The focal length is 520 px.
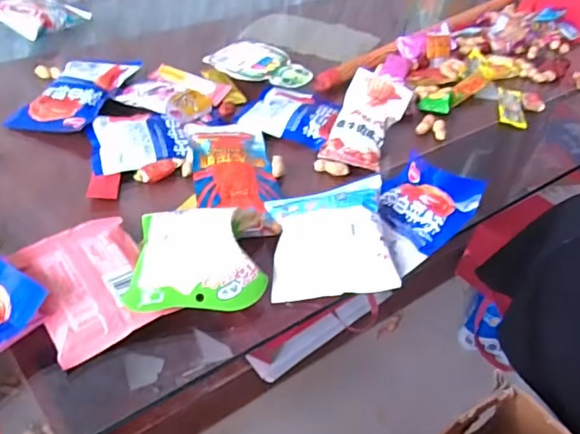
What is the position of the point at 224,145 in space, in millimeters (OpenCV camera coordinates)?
(-81, -88, 644)

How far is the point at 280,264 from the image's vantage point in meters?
0.503

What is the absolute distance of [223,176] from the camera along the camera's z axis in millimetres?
598

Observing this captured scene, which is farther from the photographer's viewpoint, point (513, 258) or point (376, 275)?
point (513, 258)

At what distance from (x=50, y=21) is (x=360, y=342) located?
791 millimetres

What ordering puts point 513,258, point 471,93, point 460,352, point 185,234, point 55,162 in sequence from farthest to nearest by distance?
point 55,162 > point 460,352 > point 471,93 > point 513,258 > point 185,234

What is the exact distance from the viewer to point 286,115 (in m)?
0.698

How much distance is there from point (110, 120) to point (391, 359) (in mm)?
694

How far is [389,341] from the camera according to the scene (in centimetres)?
104.3

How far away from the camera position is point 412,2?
4.196ft

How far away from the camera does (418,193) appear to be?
22.17 inches

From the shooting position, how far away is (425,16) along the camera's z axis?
126.1 cm

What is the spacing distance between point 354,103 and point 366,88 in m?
0.025

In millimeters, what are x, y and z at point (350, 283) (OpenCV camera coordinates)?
(57, 63, 489)

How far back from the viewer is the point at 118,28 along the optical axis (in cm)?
103.7

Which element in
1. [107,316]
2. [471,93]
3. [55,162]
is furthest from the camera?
[55,162]

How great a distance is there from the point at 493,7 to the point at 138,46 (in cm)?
73.1

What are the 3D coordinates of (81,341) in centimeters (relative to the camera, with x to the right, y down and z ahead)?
(-17.5, 10.4, 43.5)

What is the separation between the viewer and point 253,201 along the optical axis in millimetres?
578

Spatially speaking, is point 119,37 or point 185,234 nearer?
point 185,234

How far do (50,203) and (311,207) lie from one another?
0.848m

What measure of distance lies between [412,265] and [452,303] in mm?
624

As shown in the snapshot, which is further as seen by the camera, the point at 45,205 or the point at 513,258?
the point at 45,205
